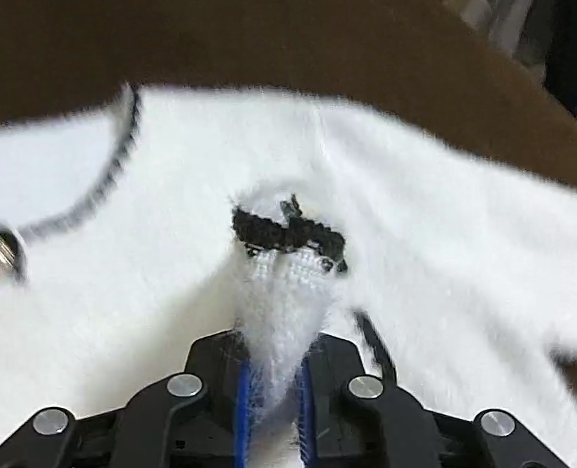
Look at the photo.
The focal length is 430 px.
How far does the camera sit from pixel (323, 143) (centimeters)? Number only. 27.2
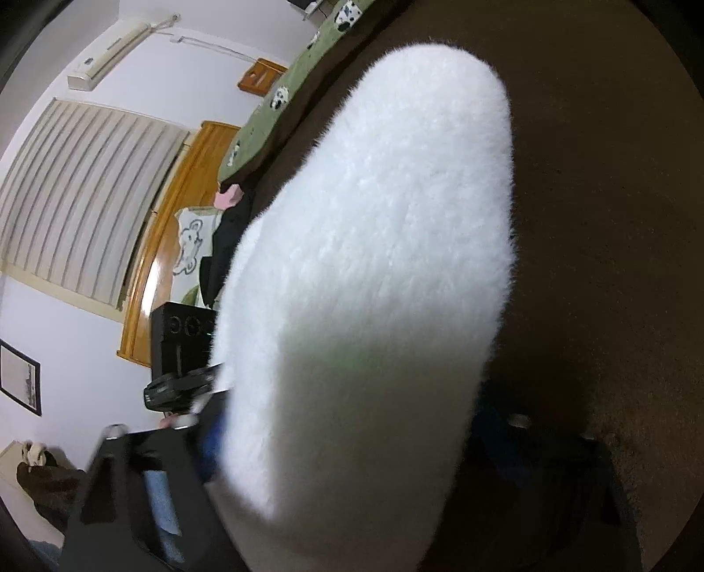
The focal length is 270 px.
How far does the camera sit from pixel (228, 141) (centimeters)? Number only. 129.9
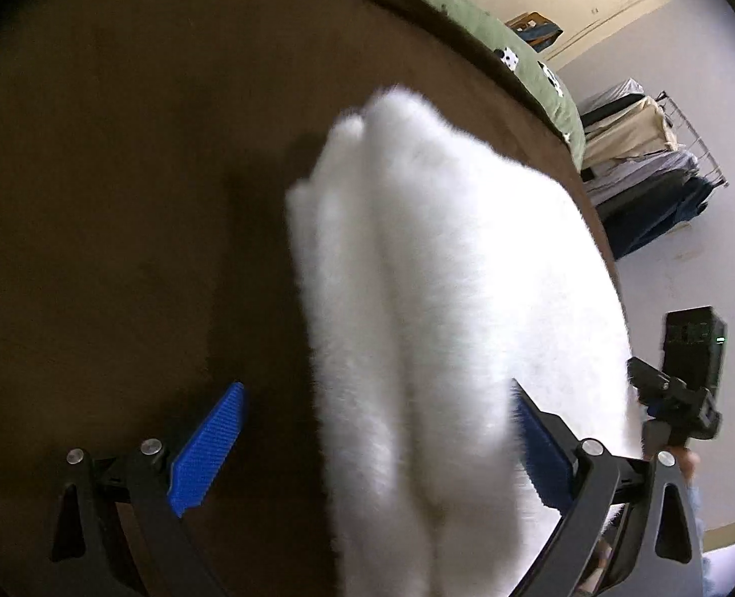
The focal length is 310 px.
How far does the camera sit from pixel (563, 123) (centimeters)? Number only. 66.4
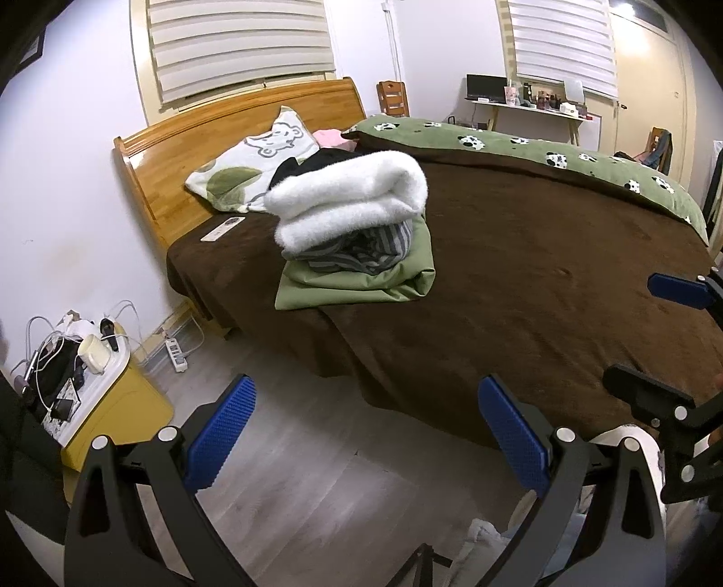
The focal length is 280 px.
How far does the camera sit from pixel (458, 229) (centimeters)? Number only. 60.9
